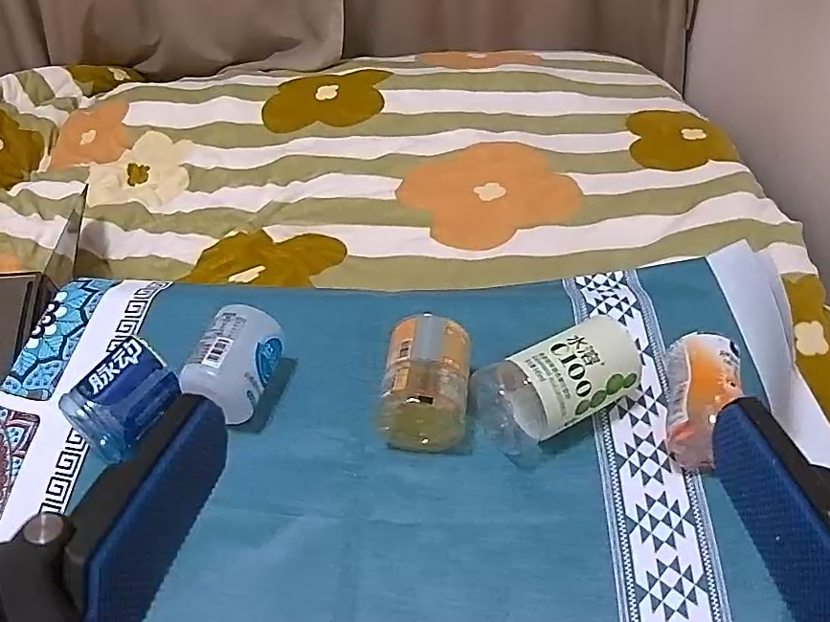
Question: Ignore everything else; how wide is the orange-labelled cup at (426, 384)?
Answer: 57 mm.

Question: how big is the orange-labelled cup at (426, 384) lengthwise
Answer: 96 mm.

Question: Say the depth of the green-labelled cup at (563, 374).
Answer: 371 mm.

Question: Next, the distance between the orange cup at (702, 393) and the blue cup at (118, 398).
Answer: 402 mm.

